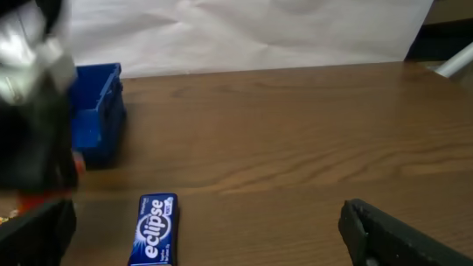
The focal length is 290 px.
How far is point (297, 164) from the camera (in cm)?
36.3
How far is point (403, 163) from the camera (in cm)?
36.1
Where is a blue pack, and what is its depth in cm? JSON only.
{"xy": [154, 249], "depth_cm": 24.6}
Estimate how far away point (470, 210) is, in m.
0.297
